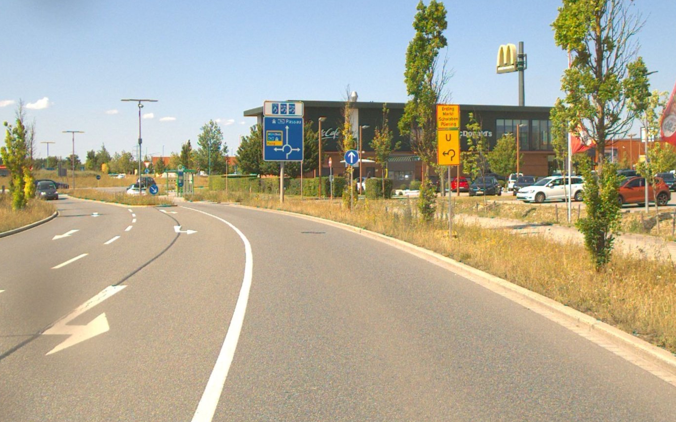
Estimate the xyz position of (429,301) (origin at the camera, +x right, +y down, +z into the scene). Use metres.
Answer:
(1.19, 1.12, 10.35)

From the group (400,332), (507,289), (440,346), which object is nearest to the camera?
(440,346)

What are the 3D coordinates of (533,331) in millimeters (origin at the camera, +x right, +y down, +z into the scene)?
(2037, 1194, 8303)

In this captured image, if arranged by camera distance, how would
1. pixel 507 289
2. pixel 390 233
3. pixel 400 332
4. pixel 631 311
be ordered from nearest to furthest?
pixel 400 332 < pixel 631 311 < pixel 507 289 < pixel 390 233

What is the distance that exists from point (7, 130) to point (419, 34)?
81.6 ft

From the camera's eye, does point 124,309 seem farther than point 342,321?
Yes

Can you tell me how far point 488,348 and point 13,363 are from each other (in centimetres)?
419

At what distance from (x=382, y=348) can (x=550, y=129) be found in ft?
94.2

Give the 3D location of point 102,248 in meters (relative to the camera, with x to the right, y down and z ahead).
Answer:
(-5.69, 0.85, 19.27)

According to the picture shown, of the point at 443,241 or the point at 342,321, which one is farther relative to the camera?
the point at 443,241

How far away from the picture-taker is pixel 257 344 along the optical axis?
7.53m

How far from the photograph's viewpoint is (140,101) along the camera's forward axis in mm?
55842

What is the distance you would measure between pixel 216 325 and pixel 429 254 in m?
8.80

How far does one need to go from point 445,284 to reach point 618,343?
4.58 meters

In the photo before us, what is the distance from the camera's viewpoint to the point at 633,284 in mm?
9670

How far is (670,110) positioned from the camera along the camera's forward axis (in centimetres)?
2257

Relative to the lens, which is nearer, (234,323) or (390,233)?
(234,323)

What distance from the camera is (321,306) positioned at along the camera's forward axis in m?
9.76

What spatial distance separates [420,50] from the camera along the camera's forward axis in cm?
2224

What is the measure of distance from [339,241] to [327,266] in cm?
604

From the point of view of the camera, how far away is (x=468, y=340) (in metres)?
7.78

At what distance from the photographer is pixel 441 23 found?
22.2 metres

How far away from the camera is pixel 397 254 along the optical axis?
1728cm
